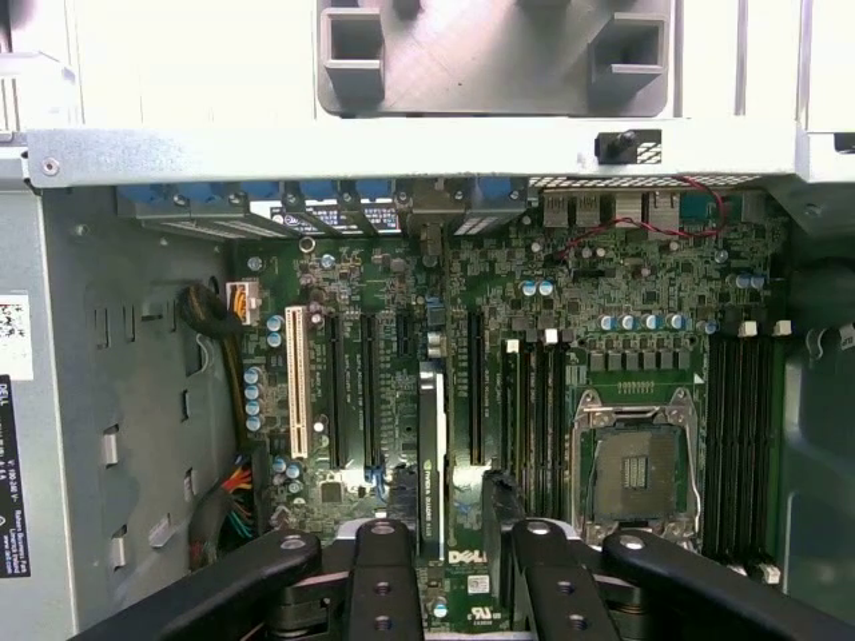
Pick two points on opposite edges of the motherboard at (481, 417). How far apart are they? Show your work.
True size ≈ 30.3 cm
Endpoints: (268, 453), (775, 368)
Apparent size = √((775 − 268)² + (453 − 368)²) = 514 px
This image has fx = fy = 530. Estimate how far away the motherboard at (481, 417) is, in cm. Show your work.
Distance from the camera = focal length × true size / apparent size = 530 × 30.3 / 514 = 31.2 cm
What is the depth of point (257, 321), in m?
0.30
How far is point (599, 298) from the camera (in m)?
0.31
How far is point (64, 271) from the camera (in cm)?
16.5
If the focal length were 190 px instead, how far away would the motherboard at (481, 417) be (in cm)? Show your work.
Distance from the camera = focal length × true size / apparent size = 190 × 30.3 / 514 = 11.2 cm
